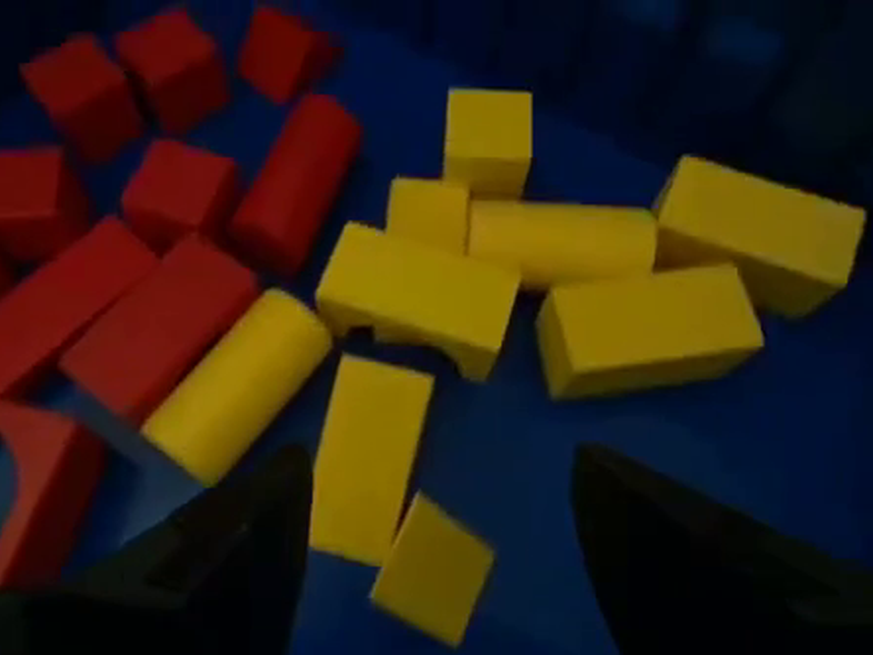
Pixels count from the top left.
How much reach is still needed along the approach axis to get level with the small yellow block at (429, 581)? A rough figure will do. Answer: 0.06m
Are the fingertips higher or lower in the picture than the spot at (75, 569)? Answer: higher
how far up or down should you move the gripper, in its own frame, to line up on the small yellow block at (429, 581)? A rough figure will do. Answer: down 0.07m
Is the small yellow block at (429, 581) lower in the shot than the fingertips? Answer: yes
